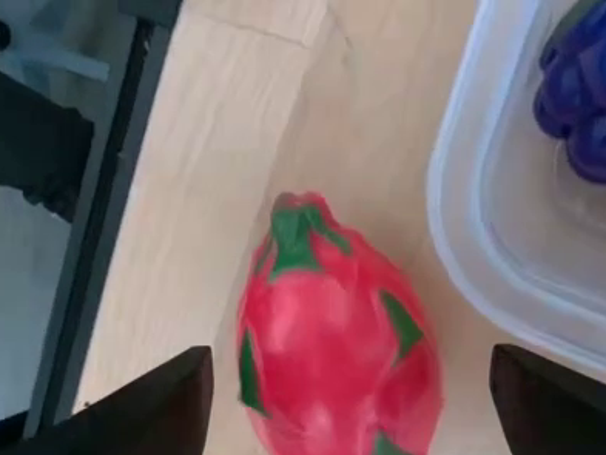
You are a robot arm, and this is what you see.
| lateral move to align with the red fruit at (340, 372) | Left 0.3 cm. |
